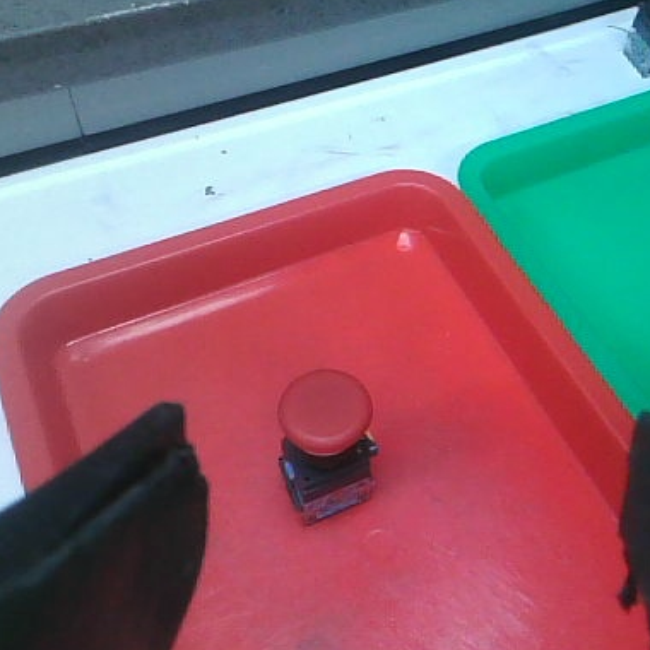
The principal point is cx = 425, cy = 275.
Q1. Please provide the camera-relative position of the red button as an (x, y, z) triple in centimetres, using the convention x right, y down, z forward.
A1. -4.0, 5.4, 33.9

